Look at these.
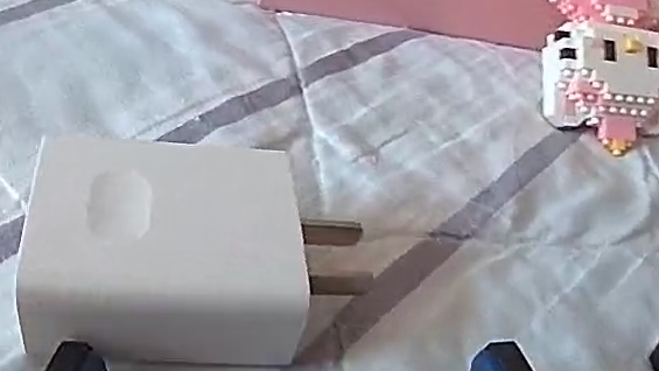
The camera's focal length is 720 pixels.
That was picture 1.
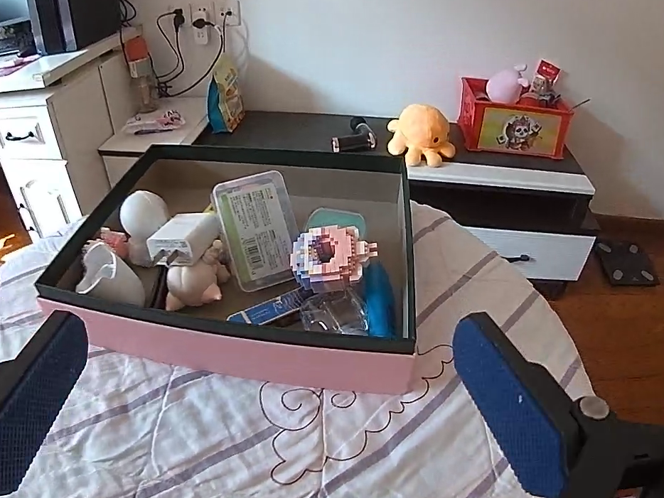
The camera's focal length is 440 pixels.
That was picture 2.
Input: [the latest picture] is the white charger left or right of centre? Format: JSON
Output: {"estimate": "left"}
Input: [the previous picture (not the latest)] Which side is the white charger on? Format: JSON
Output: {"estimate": "left"}
